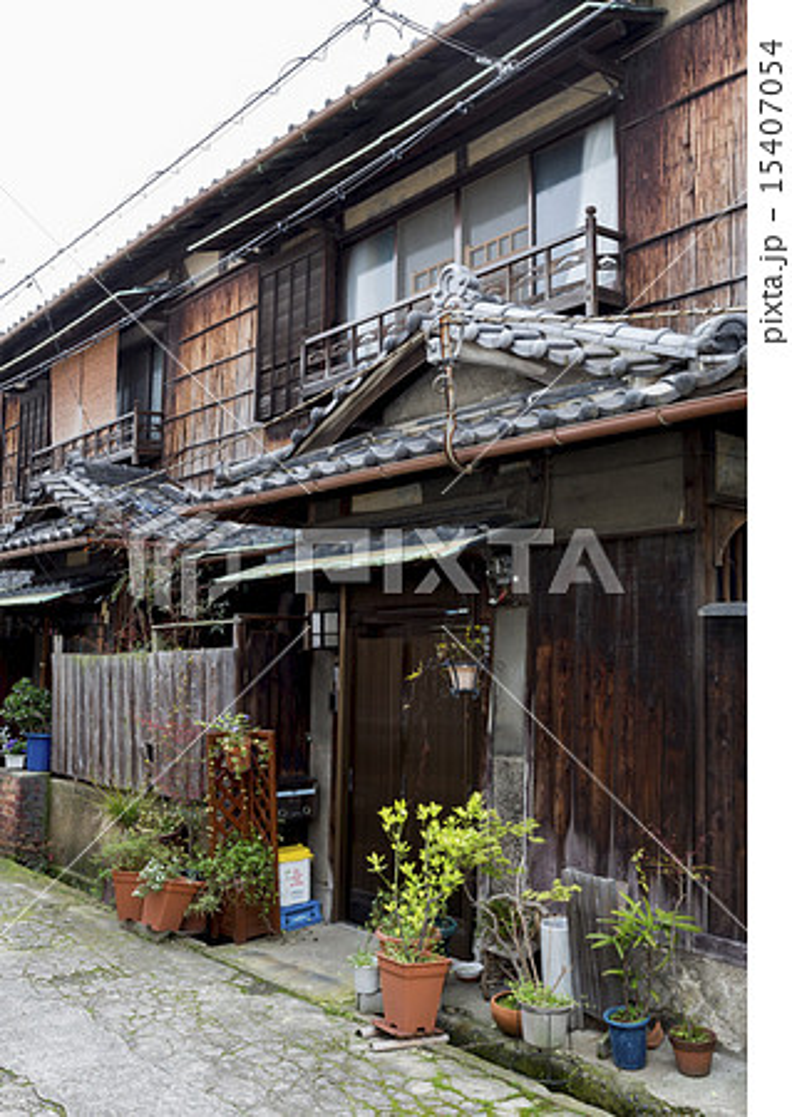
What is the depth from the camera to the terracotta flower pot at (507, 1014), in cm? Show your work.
Edges: (502, 990), (513, 1038)
Physical size across the line of sight ~ 32.7 cm
Size in pixels = sqrt((513 - 502)**2 + (1038 - 990)**2) = 49 px
Focal length ~ 990 px
Depth = focal length * physical size / size in pixels = 990 * 32.7 / 49 = 660.7 cm
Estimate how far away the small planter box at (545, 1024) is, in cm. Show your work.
Edges: (520, 1027), (569, 1027)
Physical size across the line of sight ~ 30.9 cm
Size in pixels = 569 - 520 = 49 px
Depth = focal length * physical size / size in pixels = 990 * 30.9 / 49 = 624.3 cm
